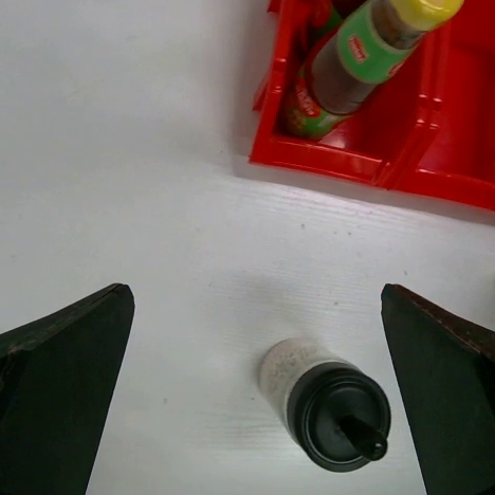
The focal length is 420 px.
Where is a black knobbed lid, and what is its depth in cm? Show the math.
Pixel: (338, 407)
Edge pixels: (310, 371), (369, 460)
Span in the image = √((369 − 310)² + (460 − 371)²) = 107 px
Real span ≈ 6.2 cm
Distance from the camera = focal length × real span ÷ span in the image = 420 × 6.2 ÷ 107 = 24.3 cm
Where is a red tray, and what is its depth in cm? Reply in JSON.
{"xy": [489, 118], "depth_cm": 39.5}
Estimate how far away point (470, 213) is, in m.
0.396
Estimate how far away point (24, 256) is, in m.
0.307
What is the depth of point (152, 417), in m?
0.325
